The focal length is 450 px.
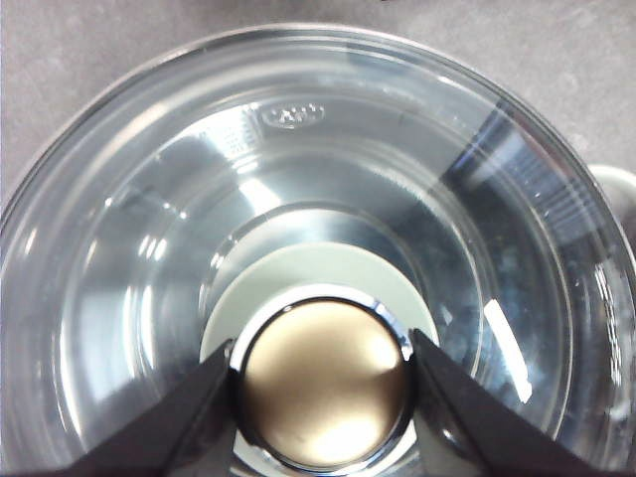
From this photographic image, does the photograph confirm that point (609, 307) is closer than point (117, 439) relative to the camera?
No

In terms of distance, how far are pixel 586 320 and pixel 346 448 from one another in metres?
0.127

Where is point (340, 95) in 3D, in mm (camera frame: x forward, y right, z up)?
(180, 4, 57)

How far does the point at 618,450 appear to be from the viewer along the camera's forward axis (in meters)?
0.161

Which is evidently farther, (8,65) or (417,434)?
(8,65)

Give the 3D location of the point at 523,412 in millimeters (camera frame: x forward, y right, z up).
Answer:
(200, 85, -77)

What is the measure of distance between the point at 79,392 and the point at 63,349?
0.72 inches

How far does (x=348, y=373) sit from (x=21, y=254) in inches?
4.96

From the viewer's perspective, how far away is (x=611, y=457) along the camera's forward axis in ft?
0.532

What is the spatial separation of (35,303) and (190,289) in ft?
0.284

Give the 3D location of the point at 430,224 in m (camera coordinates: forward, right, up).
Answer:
(0.250, 0.055, 0.008)

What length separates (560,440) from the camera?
0.179 meters

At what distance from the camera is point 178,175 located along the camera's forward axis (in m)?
0.195

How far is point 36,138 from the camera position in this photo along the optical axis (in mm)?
307

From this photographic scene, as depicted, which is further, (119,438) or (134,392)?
(134,392)

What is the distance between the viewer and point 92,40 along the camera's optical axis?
1.015ft

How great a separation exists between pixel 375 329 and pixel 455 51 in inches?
10.84

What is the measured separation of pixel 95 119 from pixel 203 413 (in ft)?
0.402

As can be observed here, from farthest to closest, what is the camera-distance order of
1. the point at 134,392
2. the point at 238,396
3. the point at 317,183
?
the point at 317,183
the point at 134,392
the point at 238,396

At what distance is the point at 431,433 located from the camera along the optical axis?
0.093 metres

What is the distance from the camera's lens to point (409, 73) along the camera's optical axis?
6.70 inches

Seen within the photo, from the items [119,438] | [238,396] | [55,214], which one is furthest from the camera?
[55,214]

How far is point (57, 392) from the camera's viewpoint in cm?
16.8
